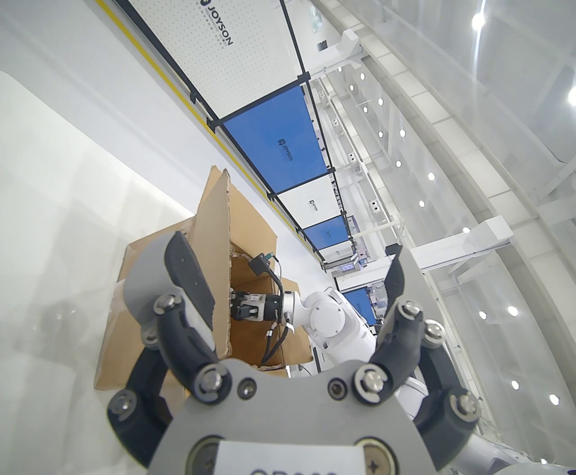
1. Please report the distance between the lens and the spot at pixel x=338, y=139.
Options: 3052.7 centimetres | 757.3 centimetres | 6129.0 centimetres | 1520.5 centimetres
757.3 centimetres
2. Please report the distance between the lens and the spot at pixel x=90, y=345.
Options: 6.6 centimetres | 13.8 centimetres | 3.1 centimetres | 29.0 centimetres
29.0 centimetres
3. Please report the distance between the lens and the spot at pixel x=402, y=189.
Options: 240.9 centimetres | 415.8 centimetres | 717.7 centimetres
717.7 centimetres
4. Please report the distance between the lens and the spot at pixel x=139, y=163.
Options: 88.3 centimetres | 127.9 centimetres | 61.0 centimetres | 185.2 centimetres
127.9 centimetres
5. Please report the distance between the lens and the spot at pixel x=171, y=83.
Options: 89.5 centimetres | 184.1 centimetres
184.1 centimetres
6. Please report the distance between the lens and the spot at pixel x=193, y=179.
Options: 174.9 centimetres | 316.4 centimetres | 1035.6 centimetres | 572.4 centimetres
174.9 centimetres
